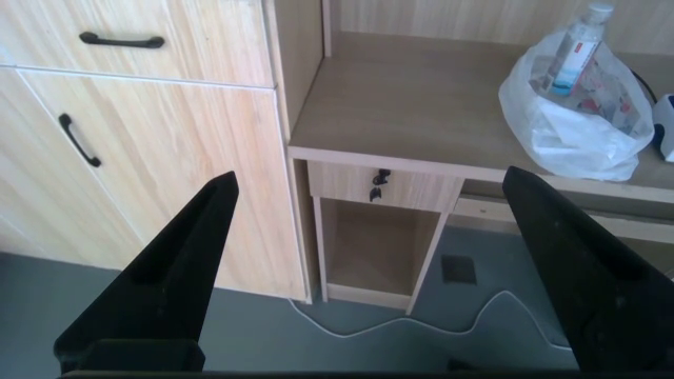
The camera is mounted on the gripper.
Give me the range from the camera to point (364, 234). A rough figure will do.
The camera is 41 inches from point (364, 234).
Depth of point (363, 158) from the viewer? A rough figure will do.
It's 22 inches away.
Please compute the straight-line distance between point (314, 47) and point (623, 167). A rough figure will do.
That's roughly 21 inches.
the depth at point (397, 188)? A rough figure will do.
24 inches from the camera.
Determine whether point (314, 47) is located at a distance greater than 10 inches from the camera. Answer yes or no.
yes
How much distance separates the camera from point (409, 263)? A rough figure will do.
It's roughly 39 inches from the lens.
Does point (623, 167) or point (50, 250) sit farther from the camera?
Point (50, 250), I'd say.
